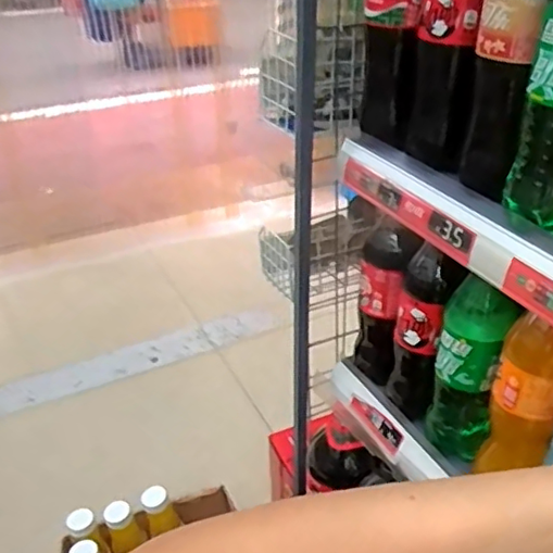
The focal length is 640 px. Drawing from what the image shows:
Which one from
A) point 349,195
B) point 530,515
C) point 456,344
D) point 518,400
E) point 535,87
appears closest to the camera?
point 530,515

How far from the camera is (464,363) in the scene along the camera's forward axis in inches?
24.10

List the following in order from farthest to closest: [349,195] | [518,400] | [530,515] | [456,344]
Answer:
[349,195] → [456,344] → [518,400] → [530,515]

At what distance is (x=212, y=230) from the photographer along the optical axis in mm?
2070

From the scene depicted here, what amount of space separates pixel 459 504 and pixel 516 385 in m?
0.327

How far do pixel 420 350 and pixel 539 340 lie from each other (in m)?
0.155

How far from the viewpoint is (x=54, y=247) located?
6.425ft

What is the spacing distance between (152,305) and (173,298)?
2.62 inches

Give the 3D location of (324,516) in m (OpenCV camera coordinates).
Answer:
(0.020, 0.102, 0.265)

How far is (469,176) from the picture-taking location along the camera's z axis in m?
0.549

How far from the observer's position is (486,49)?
19.71 inches

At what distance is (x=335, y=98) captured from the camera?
720mm

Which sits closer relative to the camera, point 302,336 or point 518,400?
point 518,400

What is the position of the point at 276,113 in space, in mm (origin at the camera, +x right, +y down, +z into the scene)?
(2, -191, 773)

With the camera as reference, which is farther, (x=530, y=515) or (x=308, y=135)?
(x=308, y=135)

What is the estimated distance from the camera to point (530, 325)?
548mm

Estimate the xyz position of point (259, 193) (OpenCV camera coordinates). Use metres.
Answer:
(-0.059, -0.299, 2.382)

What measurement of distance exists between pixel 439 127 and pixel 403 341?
9.07 inches

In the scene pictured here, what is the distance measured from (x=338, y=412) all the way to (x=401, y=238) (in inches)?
10.28

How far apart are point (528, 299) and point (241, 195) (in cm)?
195.4

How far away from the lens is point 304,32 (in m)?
0.637

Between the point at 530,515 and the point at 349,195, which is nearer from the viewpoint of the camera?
the point at 530,515

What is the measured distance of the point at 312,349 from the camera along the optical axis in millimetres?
845
